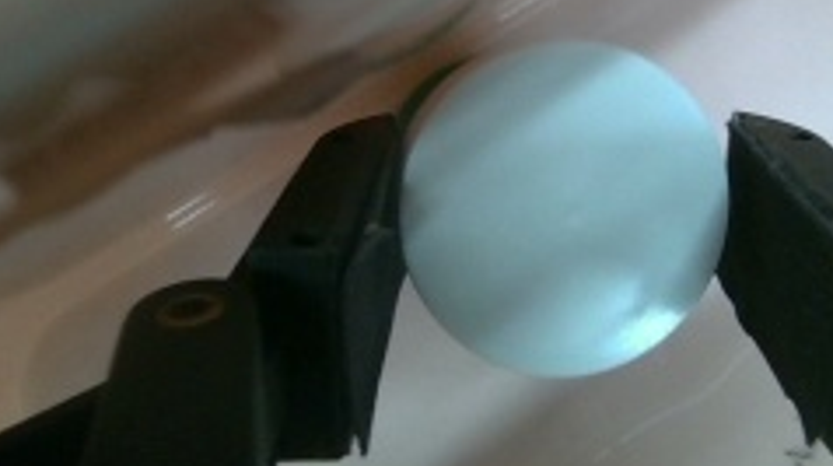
**Question:** What's the minimum gripper opening that fits around the pale ball seen at (561, 211)?
**Answer:** Around 3.7 cm

